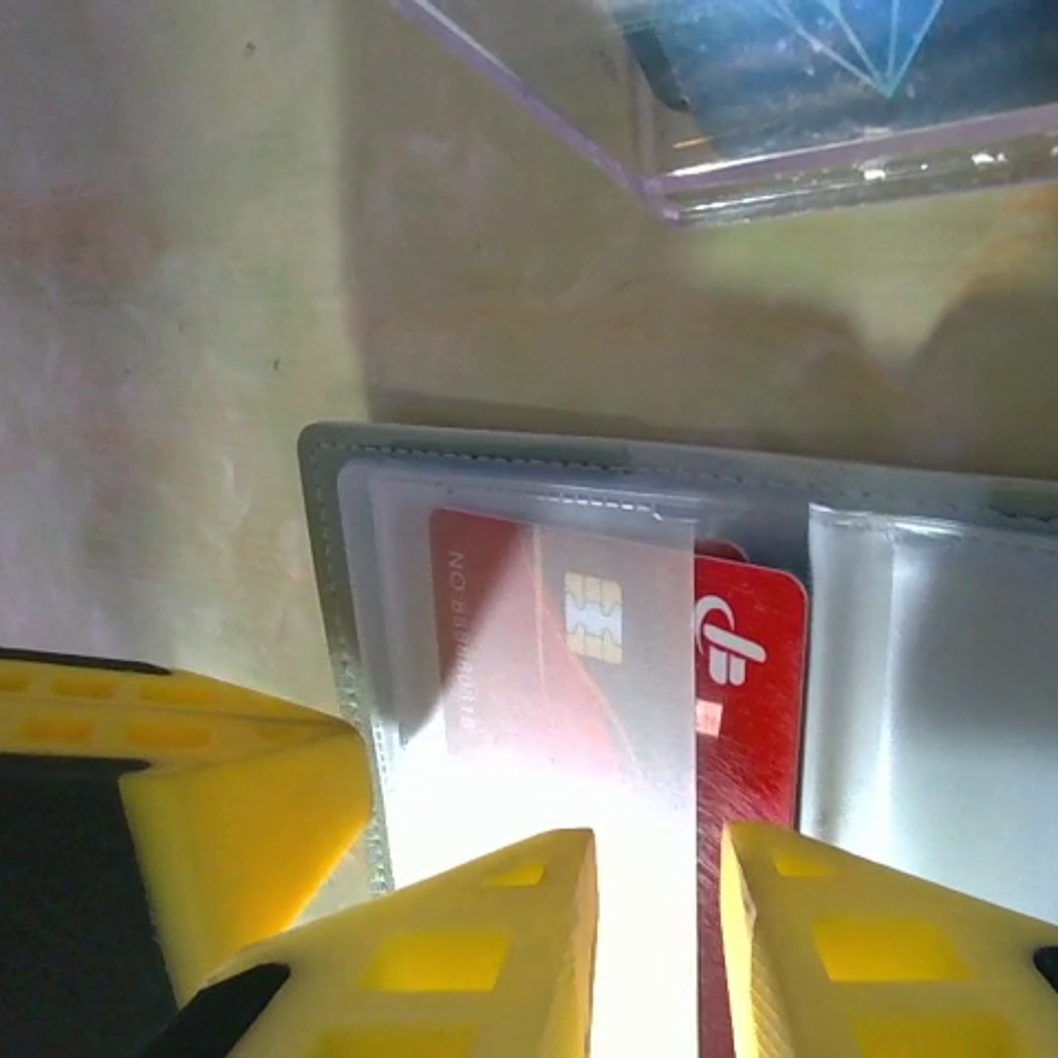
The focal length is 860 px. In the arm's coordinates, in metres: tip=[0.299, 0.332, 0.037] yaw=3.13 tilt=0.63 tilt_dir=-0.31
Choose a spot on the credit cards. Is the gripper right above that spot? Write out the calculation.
Credit cards: pixel (752, 682)
Spot straight below the gripper: (723, 806)
Gap right in the image ≈ 0.004 m
Gap up in the image ≈ 0.018 m
Image right, in the arm's axes = (cos(yaw), sin(yaw)) = (cos(3.13), sin(3.13)) = (-1.000, 0.012)
Image up, in the arm's axes = (-sin(yaw), cos(yaw)) = (-0.012, -1.000)
Move = gap right × image right + gap up × image up = 0.004 × (-1.000, 0.012) + 0.018 × (-0.012, -1.000) = (-0.004, -0.018) m
Target = tip + move = (0.299, 0.332) + (-0.004, -0.018) = (0.295, 0.314) m
Length of the move = √((-0.004)² + (-0.018)²) = 0.018 m
Lined up (within 0.02 m)? 0.018 < 0.02, so yes
